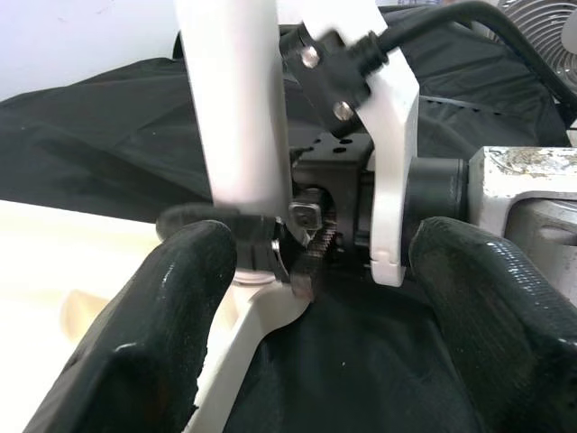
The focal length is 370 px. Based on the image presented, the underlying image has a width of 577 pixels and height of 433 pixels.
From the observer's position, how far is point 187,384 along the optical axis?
0.066m

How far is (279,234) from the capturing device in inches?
5.35

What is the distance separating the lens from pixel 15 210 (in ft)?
0.618

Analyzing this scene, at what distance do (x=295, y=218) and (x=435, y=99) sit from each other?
339 millimetres

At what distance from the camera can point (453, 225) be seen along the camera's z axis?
0.280 feet

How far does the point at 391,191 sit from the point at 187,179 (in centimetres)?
17.1

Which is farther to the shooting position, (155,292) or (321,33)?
(321,33)

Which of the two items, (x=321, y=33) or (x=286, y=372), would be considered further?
(x=286, y=372)

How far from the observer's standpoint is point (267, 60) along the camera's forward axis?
0.127 meters

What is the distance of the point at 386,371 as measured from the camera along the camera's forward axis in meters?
0.159

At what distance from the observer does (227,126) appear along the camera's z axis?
13.4 cm

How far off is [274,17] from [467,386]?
120 millimetres

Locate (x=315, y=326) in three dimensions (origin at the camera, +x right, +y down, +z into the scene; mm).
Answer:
(11, 54, 178)

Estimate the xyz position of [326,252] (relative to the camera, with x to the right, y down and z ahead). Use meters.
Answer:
(0.013, 0.015, 0.146)

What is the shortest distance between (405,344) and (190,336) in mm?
126

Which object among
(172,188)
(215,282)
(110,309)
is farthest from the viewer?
(172,188)

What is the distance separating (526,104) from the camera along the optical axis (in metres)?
0.414

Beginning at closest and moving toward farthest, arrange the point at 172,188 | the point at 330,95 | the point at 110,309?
the point at 110,309
the point at 330,95
the point at 172,188

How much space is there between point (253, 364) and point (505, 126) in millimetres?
344

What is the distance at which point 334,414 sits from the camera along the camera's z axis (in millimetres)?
147

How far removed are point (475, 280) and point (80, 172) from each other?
0.282 metres

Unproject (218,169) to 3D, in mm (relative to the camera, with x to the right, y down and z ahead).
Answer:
(-29, -18, 143)

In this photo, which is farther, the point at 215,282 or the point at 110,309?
the point at 215,282
